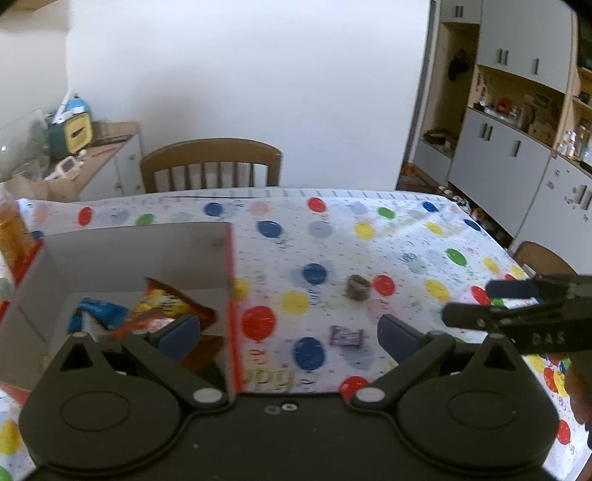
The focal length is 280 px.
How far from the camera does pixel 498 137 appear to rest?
63.79 inches

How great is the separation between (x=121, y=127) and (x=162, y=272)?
0.960 meters

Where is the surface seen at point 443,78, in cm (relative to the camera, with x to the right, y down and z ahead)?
(163.3, -186.5, 219.3)

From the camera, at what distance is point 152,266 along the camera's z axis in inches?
12.53

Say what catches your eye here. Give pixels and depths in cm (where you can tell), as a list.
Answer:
- brown round snack (357,288): 35.3 cm
- red cardboard box (226,296)
- purple wrapped candy (346,336): 31.4 cm

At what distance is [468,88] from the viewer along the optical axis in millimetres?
2054

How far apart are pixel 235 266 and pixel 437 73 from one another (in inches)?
121.26

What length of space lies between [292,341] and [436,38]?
10.458 ft

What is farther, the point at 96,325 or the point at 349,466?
the point at 96,325

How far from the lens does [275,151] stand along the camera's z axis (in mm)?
786

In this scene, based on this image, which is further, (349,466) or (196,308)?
(196,308)

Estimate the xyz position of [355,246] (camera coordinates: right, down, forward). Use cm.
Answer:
(11.0, -0.9, 46.2)

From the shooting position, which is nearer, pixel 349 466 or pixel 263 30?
pixel 349 466

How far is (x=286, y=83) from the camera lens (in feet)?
3.203

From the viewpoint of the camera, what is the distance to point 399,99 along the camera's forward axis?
1084 millimetres

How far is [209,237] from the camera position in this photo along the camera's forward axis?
0.311 meters

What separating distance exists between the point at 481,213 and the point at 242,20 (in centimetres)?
236.5

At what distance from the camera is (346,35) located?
864 millimetres
